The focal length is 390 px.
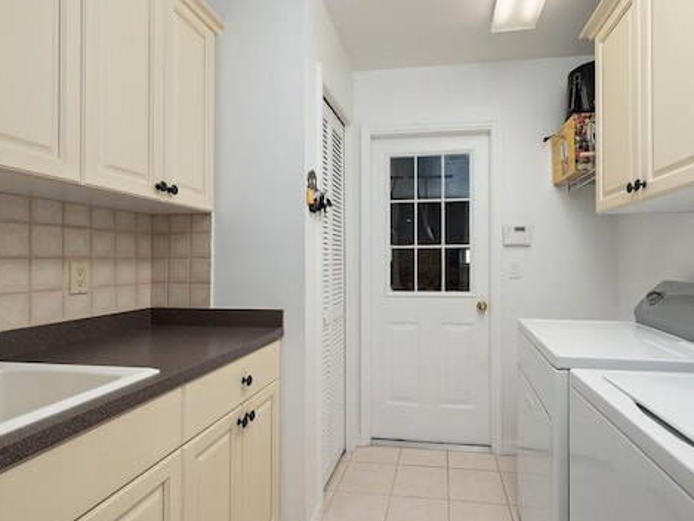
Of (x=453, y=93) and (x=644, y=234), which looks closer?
(x=644, y=234)

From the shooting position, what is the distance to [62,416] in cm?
78

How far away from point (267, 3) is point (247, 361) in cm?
151

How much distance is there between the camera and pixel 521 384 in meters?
1.65

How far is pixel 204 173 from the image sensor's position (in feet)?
5.64

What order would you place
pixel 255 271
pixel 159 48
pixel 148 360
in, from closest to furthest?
pixel 148 360 < pixel 159 48 < pixel 255 271

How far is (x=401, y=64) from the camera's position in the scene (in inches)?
100.0

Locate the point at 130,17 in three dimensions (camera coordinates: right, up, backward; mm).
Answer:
(-674, 774, -1350)

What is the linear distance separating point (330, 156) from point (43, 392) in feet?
5.34

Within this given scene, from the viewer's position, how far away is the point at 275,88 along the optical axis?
1.73 metres

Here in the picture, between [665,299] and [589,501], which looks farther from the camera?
[665,299]

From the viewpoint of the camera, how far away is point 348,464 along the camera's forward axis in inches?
93.6

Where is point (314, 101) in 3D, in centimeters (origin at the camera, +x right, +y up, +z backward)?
(-13, 72, -181)

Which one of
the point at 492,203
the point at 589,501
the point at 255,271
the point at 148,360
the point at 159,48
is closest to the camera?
the point at 589,501

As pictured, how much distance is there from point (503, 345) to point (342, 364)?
1.05 metres

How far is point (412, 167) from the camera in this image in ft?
8.71

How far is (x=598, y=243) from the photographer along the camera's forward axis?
228 centimetres

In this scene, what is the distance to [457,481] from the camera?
211 centimetres

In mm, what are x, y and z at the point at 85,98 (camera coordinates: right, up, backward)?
(-715, 449, -1191)

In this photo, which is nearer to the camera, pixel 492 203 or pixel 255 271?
pixel 255 271

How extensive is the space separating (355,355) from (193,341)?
1.32m

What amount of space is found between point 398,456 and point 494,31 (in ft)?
8.26

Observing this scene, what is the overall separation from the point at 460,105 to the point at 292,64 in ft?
4.17
